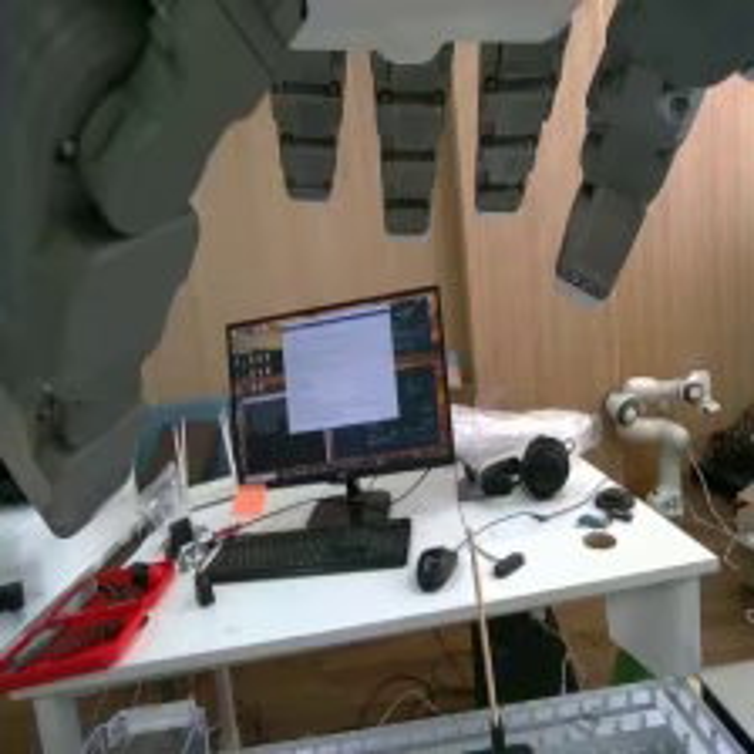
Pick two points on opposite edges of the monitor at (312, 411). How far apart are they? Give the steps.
Actual size ~ 52.3 cm
Edge pixels: (233, 419), (445, 400)
Apparent size = sqrt((445 - 233)**2 + (419 - 400)**2) = 213 px
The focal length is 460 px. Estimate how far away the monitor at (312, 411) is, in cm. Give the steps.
Distance from the camera = focal length * actual size / apparent size = 460 * 52.3 / 213 = 112.9 cm
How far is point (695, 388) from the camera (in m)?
2.435
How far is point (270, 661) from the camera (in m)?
1.954
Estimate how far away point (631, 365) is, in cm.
269.5
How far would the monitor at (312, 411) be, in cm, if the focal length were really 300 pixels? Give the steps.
Distance from the camera = focal length * actual size / apparent size = 300 * 52.3 / 213 = 73.7 cm
